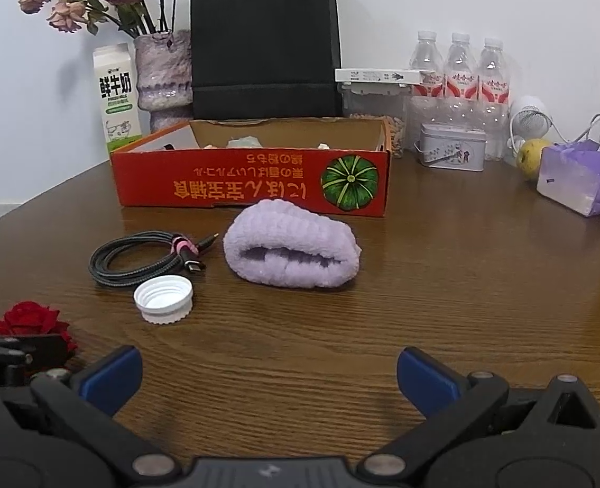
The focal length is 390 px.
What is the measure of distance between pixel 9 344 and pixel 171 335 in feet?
0.367

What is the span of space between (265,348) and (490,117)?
0.602 meters

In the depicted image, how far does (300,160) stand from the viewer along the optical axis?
0.396 m

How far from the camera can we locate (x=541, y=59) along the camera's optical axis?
0.583 m

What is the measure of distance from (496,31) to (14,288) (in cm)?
82.2

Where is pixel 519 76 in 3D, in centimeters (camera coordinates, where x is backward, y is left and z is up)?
(-61.0, -41.9, 31.6)

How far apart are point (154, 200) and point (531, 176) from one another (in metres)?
0.537

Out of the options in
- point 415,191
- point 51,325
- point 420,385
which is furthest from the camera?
point 415,191

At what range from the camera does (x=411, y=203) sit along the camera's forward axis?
0.451m

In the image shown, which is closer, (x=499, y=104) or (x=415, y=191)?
(x=415, y=191)

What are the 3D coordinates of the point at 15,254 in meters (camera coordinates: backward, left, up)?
(-0.358, 0.318, -0.010)

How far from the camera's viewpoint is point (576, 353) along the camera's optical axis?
0.683ft

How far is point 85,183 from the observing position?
58.6cm

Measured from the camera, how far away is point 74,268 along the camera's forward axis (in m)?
0.326

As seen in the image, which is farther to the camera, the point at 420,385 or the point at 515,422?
the point at 420,385

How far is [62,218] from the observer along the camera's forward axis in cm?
44.9

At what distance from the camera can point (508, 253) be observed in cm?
33.3

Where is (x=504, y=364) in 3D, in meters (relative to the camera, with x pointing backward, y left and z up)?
(-0.209, -0.126, -0.072)

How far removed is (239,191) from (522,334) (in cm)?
31.5

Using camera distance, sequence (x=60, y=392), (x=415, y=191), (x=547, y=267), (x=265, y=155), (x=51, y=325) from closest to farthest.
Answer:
1. (x=60, y=392)
2. (x=51, y=325)
3. (x=547, y=267)
4. (x=265, y=155)
5. (x=415, y=191)

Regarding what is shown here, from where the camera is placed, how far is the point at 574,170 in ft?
1.379

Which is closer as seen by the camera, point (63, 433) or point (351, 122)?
point (63, 433)

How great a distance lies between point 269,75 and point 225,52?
0.300 ft
